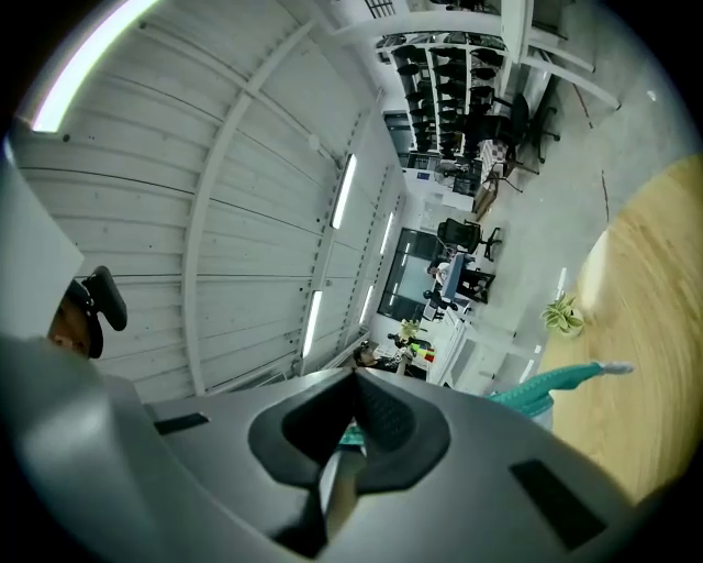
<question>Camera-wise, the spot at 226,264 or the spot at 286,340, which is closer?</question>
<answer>The spot at 226,264.</answer>
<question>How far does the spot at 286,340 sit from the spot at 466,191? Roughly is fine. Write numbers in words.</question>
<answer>Six hundred twenty-nine centimetres.</answer>
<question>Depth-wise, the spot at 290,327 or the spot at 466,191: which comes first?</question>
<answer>The spot at 290,327.</answer>
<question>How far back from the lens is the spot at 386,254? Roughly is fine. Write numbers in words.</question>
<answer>Four hundred eighty-eight centimetres.</answer>
